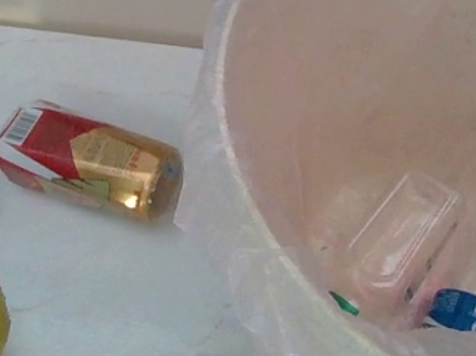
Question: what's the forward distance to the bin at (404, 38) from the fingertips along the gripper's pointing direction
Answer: 28.3 cm

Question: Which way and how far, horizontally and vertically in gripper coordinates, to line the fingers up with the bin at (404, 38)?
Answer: Right 7.4 cm; down 6.2 cm

